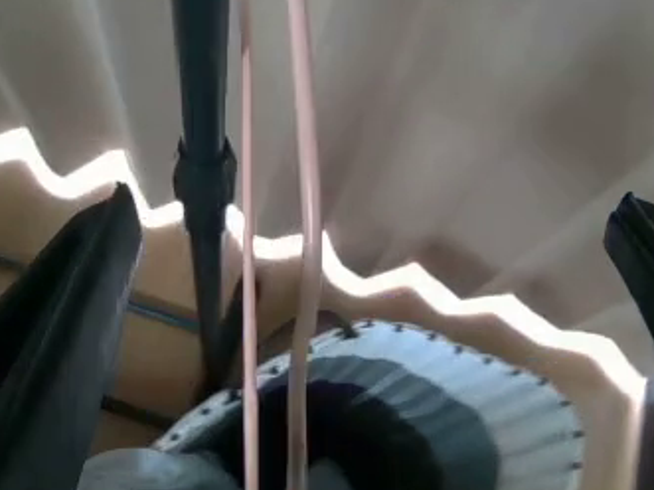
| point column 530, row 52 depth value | 22.6 inches |
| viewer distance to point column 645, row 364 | 44.7 inches |
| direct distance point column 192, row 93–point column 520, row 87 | 18.2 inches |
